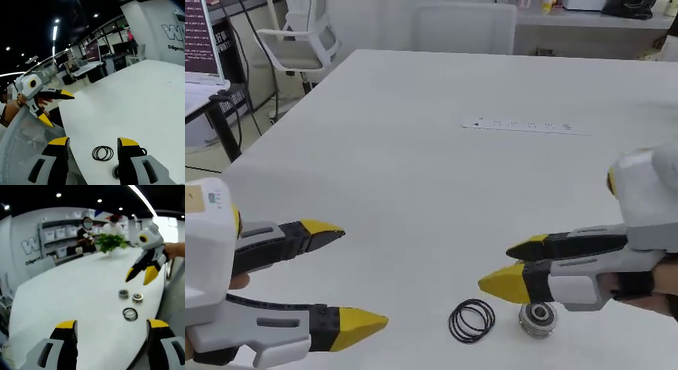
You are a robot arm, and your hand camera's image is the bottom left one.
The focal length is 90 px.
### Could you work out the distance between the table located at (79, 286) and the surface at (63, 318)?
Approx. 217 mm

### Depth check: which is nearer the camera, the surface at (70, 222) or the table located at (79, 286)?
The table located at (79, 286)

### Distance of the surface at (158, 222) relative to the surface at (75, 337)?
Approx. 5675 mm

### Give the depth of the surface at (75, 224) relative to the camera.
Approx. 2533 mm

